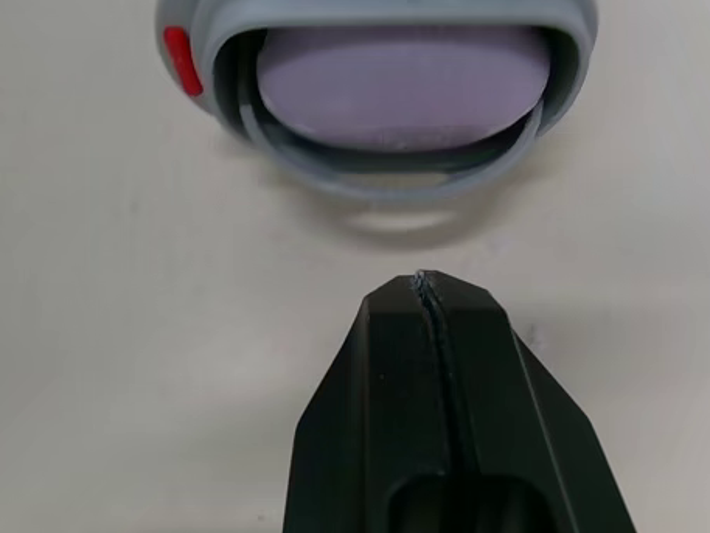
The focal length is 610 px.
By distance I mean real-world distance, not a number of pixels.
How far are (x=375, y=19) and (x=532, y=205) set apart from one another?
54mm

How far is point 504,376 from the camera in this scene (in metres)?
0.07

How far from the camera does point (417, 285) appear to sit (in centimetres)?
9.8

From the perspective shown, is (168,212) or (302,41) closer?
(302,41)

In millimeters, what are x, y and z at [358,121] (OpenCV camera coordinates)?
(0, -21, 87)

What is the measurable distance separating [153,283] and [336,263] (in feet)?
0.11

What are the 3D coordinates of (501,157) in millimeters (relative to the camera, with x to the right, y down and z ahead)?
(24, -18, 97)

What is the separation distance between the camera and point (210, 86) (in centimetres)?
8.6

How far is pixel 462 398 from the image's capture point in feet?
0.21

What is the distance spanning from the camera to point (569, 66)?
89 mm

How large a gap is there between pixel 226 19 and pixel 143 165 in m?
0.05

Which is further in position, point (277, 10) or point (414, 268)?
point (414, 268)

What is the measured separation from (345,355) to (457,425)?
21 millimetres

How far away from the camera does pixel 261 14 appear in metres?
0.08

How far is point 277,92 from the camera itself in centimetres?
8.6

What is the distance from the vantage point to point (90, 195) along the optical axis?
115 mm

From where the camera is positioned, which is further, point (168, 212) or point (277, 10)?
point (168, 212)

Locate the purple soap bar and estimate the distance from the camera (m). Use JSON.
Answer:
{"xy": [403, 84], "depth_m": 0.083}
